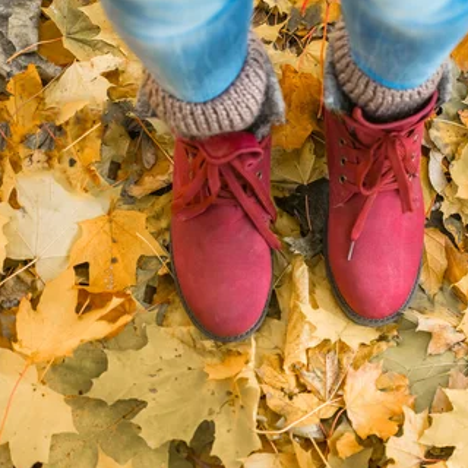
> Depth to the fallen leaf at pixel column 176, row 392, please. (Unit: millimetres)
793
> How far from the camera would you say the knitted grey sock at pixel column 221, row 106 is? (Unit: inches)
27.2
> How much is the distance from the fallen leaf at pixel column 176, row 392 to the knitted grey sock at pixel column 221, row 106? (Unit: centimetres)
28.9
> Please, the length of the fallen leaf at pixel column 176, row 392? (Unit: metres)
0.168
